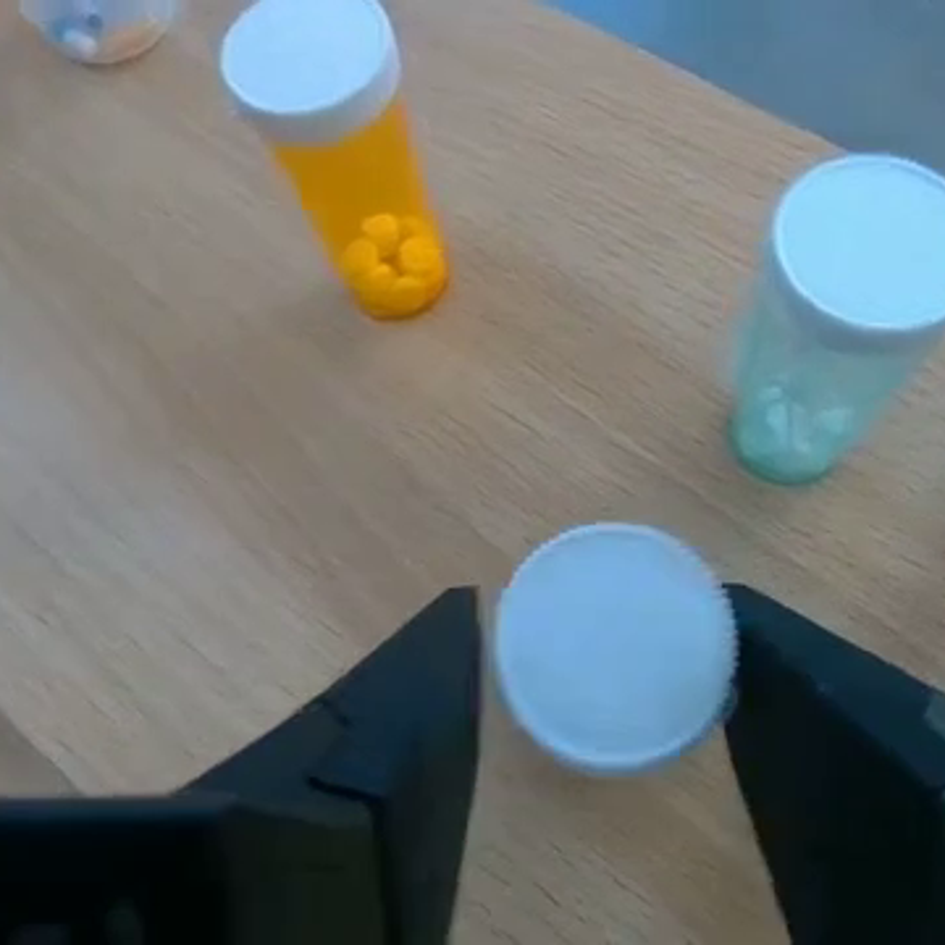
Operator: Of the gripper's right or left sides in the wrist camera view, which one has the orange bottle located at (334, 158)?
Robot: left
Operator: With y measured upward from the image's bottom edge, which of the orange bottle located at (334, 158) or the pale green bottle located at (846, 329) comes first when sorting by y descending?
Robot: the orange bottle
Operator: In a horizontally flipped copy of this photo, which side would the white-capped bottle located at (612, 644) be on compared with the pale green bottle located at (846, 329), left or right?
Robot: right
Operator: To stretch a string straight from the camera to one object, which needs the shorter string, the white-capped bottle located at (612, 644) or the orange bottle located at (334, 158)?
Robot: the white-capped bottle
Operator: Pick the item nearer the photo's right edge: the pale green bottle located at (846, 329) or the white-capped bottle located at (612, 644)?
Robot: the pale green bottle
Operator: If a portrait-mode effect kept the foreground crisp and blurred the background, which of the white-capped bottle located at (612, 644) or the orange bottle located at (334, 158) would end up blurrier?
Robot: the orange bottle
